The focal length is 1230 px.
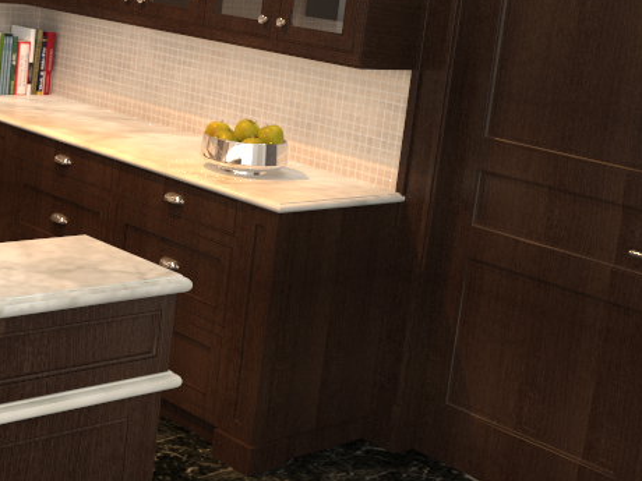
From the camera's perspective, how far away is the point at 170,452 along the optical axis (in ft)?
13.7

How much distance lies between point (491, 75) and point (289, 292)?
0.99m

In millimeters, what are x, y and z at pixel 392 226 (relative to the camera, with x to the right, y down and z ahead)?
(247, -51, 4360)

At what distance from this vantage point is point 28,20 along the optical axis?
5698 millimetres

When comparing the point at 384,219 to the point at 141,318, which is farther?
the point at 384,219

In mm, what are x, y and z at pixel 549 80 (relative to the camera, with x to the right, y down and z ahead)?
(727, -518, 4031)

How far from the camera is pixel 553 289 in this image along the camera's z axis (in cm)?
410

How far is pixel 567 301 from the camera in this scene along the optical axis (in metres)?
4.07

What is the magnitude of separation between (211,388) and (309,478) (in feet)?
1.43

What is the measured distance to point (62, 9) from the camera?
16.8ft

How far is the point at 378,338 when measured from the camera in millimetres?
4456

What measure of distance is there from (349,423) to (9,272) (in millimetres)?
2530

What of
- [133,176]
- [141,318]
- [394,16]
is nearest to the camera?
[141,318]

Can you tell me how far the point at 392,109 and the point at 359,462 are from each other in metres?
1.22

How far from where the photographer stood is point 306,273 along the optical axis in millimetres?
4084

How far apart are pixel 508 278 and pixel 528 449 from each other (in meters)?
0.56

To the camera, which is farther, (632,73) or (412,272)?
(412,272)

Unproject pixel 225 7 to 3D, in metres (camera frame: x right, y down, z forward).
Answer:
(-0.35, -0.85, 4.45)

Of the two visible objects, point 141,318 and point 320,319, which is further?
point 320,319

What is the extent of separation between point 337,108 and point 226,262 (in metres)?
0.79

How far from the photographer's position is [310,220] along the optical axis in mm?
4026

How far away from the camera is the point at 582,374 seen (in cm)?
406

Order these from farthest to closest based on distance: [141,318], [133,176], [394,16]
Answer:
[133,176], [394,16], [141,318]
